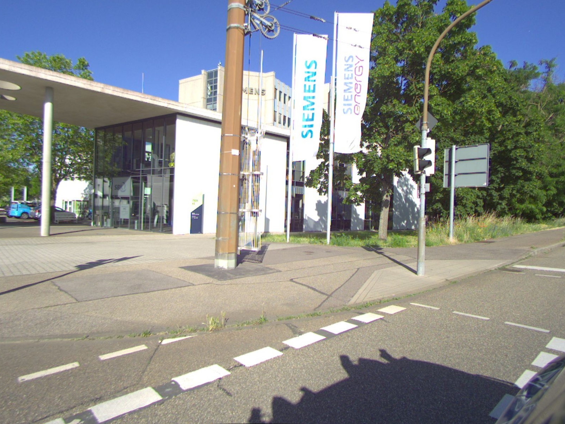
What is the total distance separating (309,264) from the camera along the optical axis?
355 inches

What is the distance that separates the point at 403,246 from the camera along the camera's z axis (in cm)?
1334

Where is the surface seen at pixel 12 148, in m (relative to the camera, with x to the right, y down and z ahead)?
(-21.92, -4.98, 26.88)

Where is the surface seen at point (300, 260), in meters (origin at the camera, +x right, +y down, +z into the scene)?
(0.48, 1.27, 9.68)

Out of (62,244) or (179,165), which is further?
(179,165)

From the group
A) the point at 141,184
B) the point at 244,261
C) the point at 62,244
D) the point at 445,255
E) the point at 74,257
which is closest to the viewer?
the point at 244,261

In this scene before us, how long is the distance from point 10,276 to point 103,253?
4.01 metres

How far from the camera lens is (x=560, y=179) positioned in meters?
30.2

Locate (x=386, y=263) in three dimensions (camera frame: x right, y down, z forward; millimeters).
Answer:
(2792, 1321, 9686)

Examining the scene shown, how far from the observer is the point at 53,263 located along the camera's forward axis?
8798 mm

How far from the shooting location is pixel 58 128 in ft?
88.9

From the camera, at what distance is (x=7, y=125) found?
95.1 feet

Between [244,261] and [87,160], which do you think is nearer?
[244,261]

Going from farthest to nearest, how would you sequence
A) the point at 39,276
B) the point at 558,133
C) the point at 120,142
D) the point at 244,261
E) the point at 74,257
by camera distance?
the point at 120,142
the point at 558,133
the point at 74,257
the point at 244,261
the point at 39,276

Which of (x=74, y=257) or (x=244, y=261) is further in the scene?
(x=74, y=257)

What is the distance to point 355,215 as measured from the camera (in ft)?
120

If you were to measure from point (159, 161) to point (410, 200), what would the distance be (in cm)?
3178

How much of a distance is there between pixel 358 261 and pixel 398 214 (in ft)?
115

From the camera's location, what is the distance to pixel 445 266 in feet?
31.6

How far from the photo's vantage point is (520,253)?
40.9 ft

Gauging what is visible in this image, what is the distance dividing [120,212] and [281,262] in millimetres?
20419

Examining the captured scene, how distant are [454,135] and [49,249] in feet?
82.7

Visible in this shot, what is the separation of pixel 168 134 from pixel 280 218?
1105 cm
